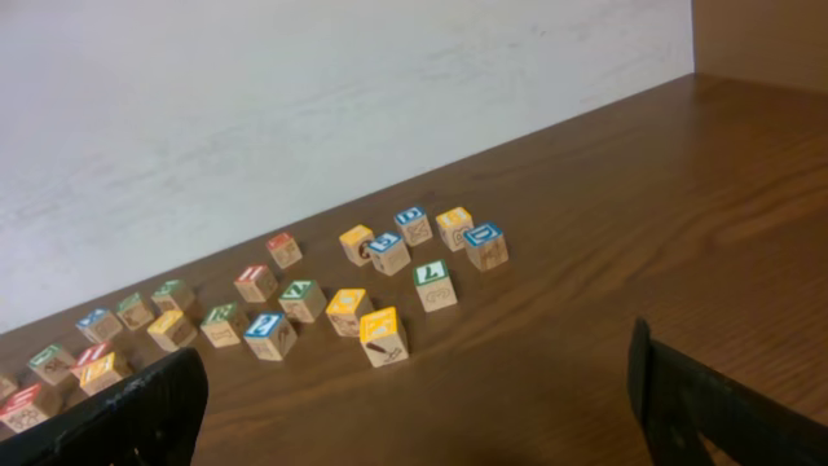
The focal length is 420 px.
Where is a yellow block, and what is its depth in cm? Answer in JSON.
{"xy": [378, 322], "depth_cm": 33.2}
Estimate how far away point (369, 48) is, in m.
0.546
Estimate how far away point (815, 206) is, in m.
0.335
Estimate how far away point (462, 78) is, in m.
0.585
